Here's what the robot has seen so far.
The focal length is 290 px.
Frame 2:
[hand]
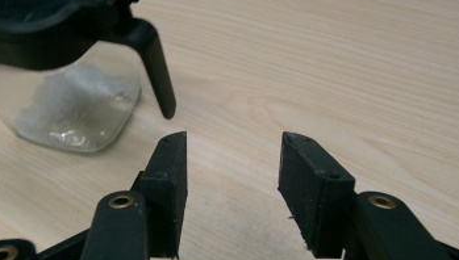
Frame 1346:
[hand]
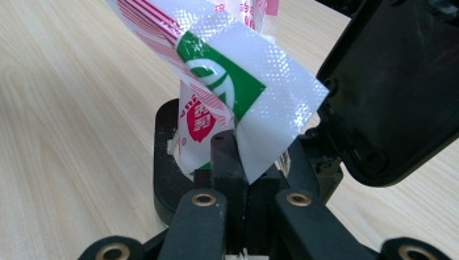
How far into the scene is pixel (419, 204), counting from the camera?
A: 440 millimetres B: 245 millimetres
B
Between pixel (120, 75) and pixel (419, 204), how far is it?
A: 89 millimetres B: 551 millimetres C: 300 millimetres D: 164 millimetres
C
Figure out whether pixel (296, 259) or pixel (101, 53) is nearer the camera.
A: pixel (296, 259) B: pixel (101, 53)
A
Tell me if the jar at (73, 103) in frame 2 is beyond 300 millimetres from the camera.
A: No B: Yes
A
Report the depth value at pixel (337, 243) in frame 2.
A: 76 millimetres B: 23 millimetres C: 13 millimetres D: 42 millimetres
A
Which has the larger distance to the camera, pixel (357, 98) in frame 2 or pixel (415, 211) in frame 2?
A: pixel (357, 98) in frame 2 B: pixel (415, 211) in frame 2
A
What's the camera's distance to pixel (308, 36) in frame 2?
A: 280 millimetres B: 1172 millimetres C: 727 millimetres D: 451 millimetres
A
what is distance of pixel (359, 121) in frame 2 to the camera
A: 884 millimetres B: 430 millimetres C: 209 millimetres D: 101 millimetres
C
